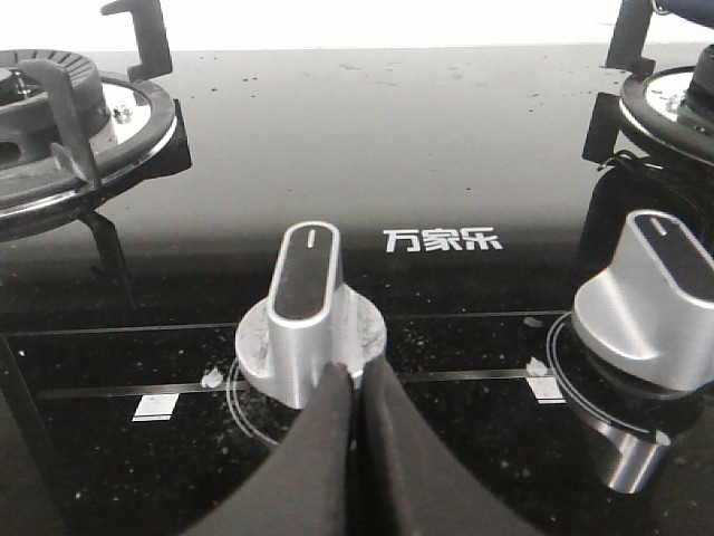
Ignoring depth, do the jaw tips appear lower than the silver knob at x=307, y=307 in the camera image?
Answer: yes
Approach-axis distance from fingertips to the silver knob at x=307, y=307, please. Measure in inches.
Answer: about 0.8 inches
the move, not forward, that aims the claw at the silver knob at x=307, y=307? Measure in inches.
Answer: left 0.4 inches / up 0.5 inches
